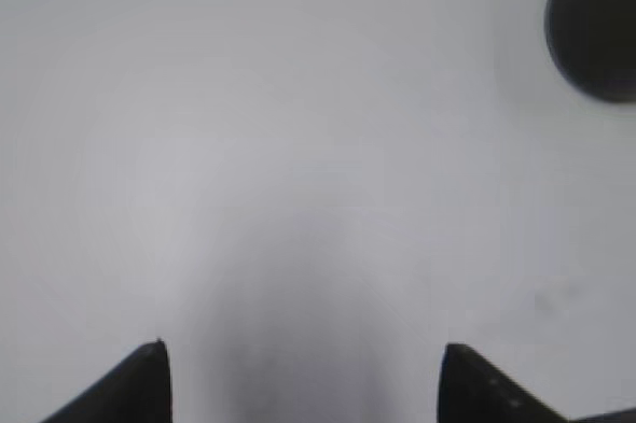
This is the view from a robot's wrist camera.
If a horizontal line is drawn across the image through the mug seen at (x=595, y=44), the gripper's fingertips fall below it.
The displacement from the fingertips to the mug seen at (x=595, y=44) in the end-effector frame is 6.4 in to the right, 2.9 in up and 8.4 in forward.
